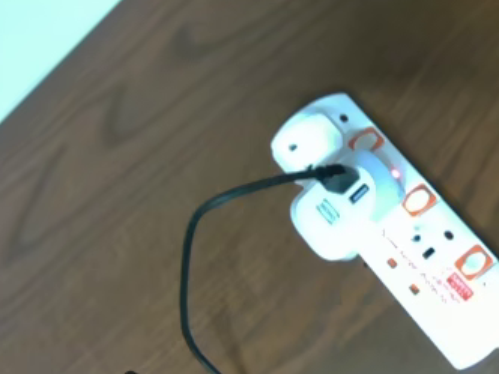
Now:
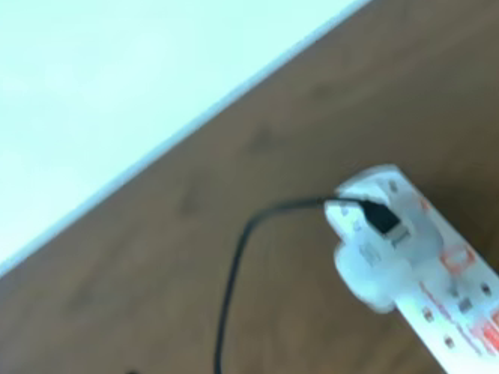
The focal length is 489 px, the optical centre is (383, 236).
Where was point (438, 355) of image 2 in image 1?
[403, 302]
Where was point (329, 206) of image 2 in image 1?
[275, 141]
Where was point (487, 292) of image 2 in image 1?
[450, 237]
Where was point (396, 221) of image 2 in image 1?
[353, 180]
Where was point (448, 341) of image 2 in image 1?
[413, 288]
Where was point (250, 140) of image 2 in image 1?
[168, 45]
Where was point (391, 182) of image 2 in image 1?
[341, 114]
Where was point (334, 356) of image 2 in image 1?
[300, 297]
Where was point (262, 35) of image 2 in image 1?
out of view
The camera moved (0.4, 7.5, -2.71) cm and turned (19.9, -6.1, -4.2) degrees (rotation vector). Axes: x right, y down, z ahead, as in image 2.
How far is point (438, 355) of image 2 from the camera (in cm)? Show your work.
In image 1: (403, 302)
Lens distortion: small
With the camera's turn undone = (403, 302) rotated by (-19.9, 6.1, 4.2) degrees = (449, 497)
Shift in y = 497 - 355 = 142 px
Pixels from centre = 497 - 236 = 261 px
Depth = (focal length × move down - pixels from centre × move ahead) / shift = (489 × 7.5 - 261 × (-2.71)) / 142 = (3667.5 - (-707.31)) / 142 = 4374.81 / 142 = 30.8 cm
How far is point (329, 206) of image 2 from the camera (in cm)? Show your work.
In image 1: (275, 141)
Lens distortion: small
With the camera's turn undone = (275, 141) rotated by (-19.9, 6.1, 4.2) degrees = (331, 307)
Shift in y = 307 - 206 = 101 px
Pixels from centre = 307 - 236 = 71 px
Depth = (focal length × move down - pixels from centre × move ahead) / shift = (489 × 7.5 - 71 × (-2.71)) / 101 = (3667.5 - (-192.41)) / 101 = 3859.91 / 101 = 38.2 cm
